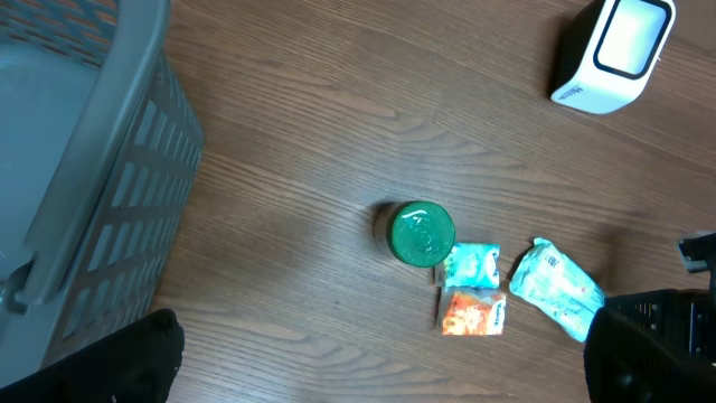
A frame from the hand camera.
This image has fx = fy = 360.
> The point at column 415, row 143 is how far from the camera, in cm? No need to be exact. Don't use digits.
Forty-four centimetres.
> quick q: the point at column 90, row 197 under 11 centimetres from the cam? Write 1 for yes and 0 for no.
0
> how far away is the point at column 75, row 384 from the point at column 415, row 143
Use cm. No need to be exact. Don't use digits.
Forty-one centimetres.
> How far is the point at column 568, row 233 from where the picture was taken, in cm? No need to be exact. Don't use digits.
Forty-seven centimetres.
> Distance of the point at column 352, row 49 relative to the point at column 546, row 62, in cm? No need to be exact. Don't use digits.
Twenty-six centimetres.
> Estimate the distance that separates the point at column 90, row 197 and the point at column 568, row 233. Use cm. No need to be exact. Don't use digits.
Fifty-one centimetres.
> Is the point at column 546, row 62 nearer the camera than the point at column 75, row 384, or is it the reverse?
The point at column 75, row 384.
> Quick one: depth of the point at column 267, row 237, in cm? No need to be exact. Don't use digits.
Forty-one centimetres.
